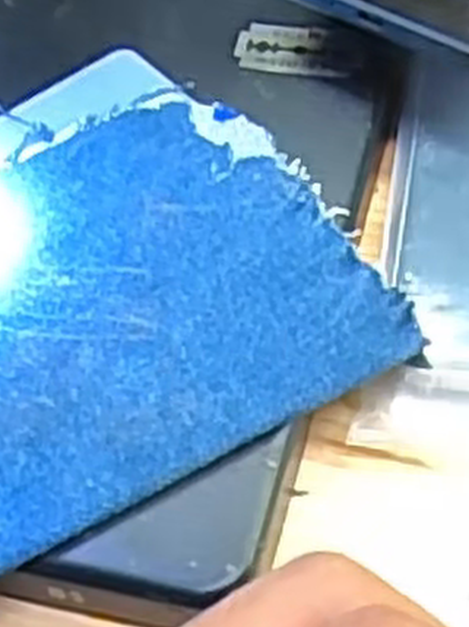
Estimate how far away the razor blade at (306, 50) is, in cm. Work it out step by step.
Endpoints: (233, 45), (364, 56)
Actual size ≈ 4.3 cm
Apparent size = √((364 - 233)² + (56 - 45)²) = 131 px
Focal length ≈ 1110 px
Distance from the camera = focal length × actual size / apparent size = 1110 × 4.3 / 131 = 36.4 cm
